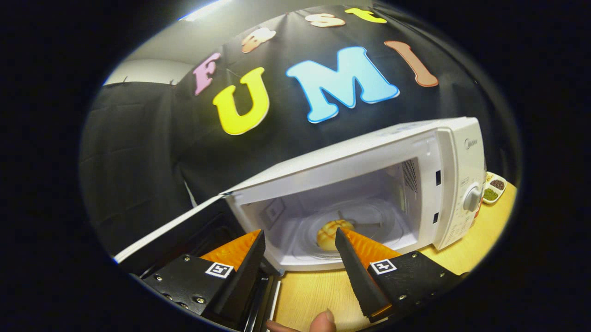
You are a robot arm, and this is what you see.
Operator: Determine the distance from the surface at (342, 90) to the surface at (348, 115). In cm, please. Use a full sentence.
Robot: The vector from the surface at (342, 90) to the surface at (348, 115) has a length of 11cm.
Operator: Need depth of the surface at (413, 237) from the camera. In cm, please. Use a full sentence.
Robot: The surface at (413, 237) appears at a camera distance of 18cm.
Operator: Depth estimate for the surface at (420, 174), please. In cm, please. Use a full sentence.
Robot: The camera sees the surface at (420, 174) at a depth of 14cm.
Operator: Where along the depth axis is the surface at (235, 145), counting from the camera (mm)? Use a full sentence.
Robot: Seen from the camera, the surface at (235, 145) lies at a depth of 591mm.
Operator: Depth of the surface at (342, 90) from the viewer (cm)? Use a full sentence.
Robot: The camera sees the surface at (342, 90) at a depth of 41cm.
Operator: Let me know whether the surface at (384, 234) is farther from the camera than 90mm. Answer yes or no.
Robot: yes
